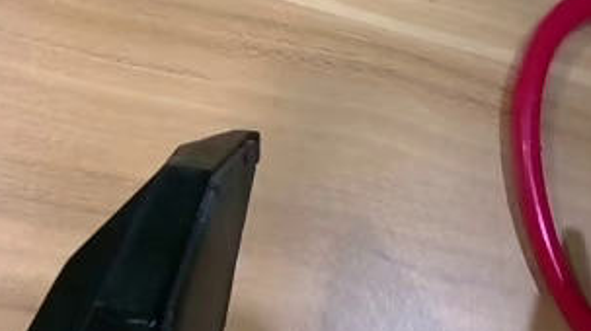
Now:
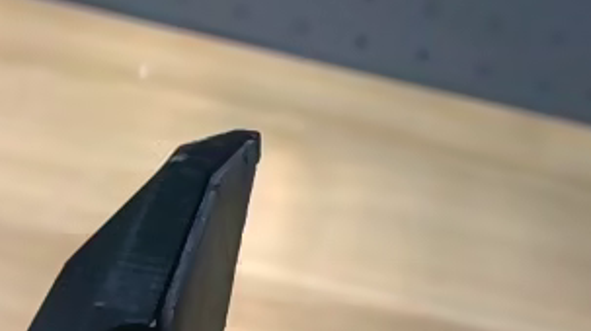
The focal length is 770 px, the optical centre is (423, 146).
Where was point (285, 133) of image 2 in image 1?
out of view
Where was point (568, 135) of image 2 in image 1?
out of view
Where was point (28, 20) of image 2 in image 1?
out of view
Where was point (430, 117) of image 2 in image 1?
out of view
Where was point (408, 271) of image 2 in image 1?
out of view
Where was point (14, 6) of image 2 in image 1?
out of view
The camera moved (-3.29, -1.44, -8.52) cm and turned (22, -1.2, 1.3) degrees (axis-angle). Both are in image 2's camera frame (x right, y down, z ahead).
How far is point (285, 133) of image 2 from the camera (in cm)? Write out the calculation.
In image 1: out of view, so can't triangulate
Depth by eye ≈ 28.0 cm
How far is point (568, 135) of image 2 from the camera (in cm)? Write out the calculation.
In image 1: out of view, so can't triangulate
Depth by eye ≈ 29.0 cm
